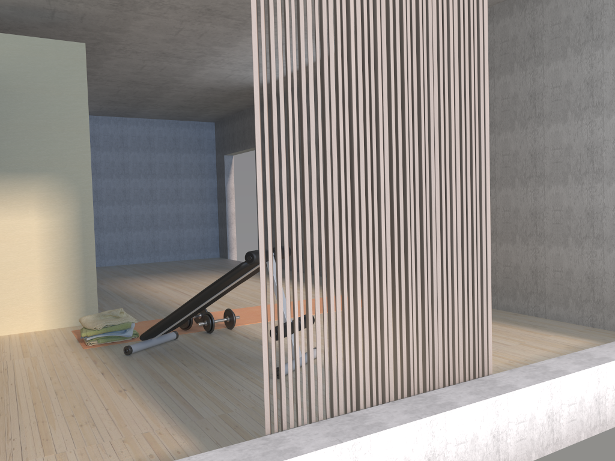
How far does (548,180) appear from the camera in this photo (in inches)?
174

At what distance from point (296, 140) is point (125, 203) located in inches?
350

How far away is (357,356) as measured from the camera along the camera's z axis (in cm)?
199

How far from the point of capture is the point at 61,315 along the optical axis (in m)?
4.69

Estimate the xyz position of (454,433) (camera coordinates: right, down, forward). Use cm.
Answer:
(54, 74, 193)

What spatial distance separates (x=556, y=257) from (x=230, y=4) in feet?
11.4

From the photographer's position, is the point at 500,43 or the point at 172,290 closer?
the point at 500,43

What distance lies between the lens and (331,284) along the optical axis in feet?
6.21

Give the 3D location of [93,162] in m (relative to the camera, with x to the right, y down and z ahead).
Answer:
(-3.90, -1.24, 9.72)

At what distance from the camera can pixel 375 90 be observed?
201 cm

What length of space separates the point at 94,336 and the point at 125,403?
1.39 meters

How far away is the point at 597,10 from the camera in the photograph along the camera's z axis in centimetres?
400

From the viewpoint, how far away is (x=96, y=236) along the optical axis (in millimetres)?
9776

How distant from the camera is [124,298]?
6.17 metres

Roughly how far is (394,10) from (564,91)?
2814 mm

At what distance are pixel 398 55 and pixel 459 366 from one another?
50.7 inches

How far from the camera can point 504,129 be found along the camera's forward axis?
477 centimetres

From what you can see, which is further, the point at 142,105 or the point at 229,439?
the point at 142,105

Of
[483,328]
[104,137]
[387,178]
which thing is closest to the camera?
[387,178]

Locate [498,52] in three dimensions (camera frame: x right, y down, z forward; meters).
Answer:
(1.72, -1.60, 4.78)

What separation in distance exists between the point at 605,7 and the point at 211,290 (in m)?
3.52

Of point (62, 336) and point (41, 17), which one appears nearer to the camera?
point (62, 336)

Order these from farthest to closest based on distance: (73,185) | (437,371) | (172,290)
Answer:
(172,290) → (73,185) → (437,371)
